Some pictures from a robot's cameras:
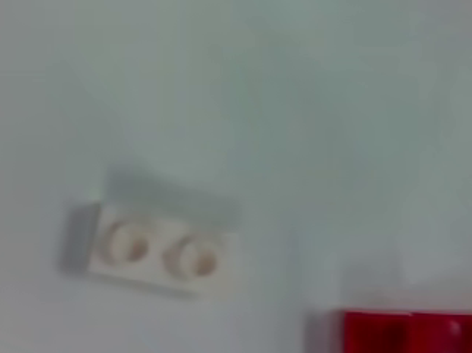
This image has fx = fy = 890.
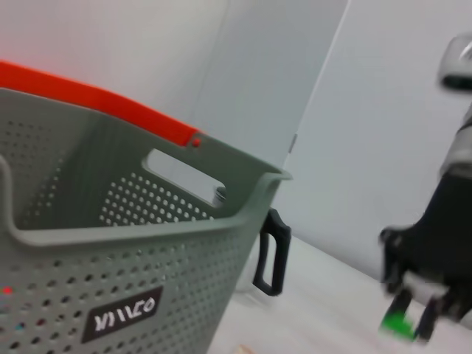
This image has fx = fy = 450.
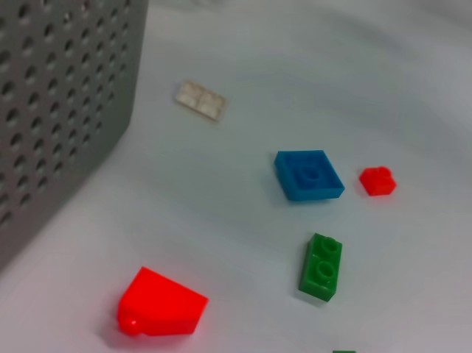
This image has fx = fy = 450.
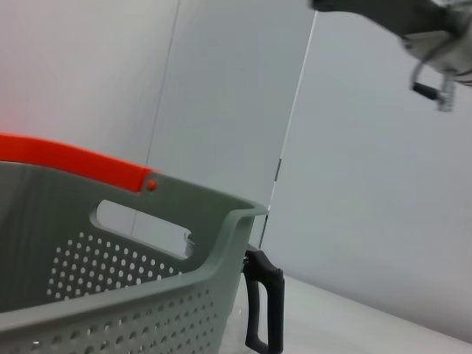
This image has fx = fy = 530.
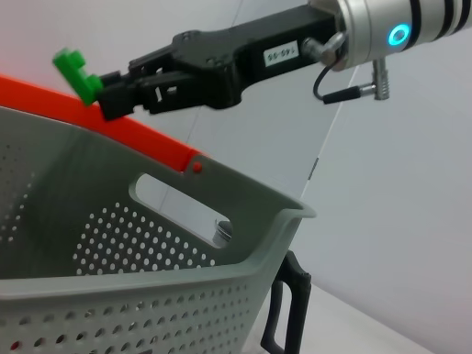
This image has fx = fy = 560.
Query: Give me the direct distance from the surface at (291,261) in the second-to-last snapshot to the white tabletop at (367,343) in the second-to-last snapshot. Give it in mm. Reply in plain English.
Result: From the surface at (291,261) in the second-to-last snapshot to the white tabletop at (367,343) in the second-to-last snapshot it is 288 millimetres.
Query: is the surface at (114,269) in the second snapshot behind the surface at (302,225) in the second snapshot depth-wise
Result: No.
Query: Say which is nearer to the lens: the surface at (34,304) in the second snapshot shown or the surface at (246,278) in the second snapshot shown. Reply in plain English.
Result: Between the surface at (34,304) in the second snapshot shown and the surface at (246,278) in the second snapshot shown, the lens is nearest to the surface at (34,304) in the second snapshot shown.
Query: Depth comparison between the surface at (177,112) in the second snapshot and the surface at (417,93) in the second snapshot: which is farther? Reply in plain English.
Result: Of the surface at (177,112) in the second snapshot and the surface at (417,93) in the second snapshot, the one sitting further away is the surface at (417,93) in the second snapshot.
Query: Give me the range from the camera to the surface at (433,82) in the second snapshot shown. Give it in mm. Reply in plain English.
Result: Relative to the camera, the surface at (433,82) in the second snapshot shown sits at a depth of 843 millimetres.
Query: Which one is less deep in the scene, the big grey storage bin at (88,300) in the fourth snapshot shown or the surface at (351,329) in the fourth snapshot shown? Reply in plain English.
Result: For the big grey storage bin at (88,300) in the fourth snapshot shown versus the surface at (351,329) in the fourth snapshot shown, closer to the camera is the big grey storage bin at (88,300) in the fourth snapshot shown.
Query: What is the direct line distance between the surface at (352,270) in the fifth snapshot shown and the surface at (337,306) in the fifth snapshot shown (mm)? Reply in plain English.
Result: The vector from the surface at (352,270) in the fifth snapshot shown to the surface at (337,306) in the fifth snapshot shown has a length of 79 millimetres.
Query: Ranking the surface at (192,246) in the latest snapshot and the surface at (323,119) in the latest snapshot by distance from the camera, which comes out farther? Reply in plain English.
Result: Of the two, the surface at (192,246) in the latest snapshot and the surface at (323,119) in the latest snapshot, the farther is the surface at (323,119) in the latest snapshot.
